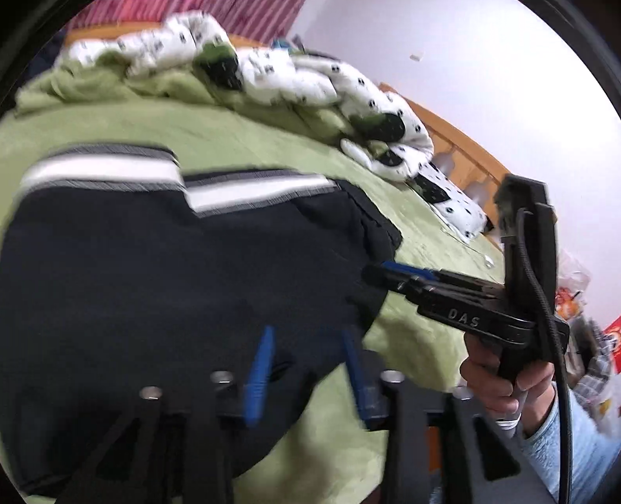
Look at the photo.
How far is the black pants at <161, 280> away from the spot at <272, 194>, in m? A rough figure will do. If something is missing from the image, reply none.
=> About 0.17 metres
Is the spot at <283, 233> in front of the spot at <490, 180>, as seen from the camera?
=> Yep
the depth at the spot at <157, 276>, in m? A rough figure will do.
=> About 0.14 metres
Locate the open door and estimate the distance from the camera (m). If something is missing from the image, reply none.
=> none
